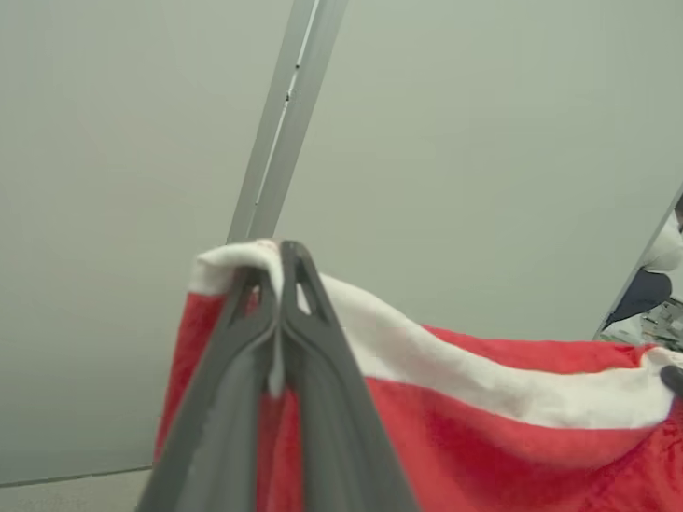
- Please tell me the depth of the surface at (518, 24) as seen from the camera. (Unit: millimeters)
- About 757 mm
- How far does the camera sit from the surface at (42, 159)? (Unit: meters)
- About 0.491 m
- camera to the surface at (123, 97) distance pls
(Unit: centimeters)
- About 51.3 cm
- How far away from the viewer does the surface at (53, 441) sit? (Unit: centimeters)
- About 67.4 cm
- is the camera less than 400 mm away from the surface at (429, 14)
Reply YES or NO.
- NO
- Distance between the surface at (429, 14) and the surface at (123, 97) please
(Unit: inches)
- About 18.0 in
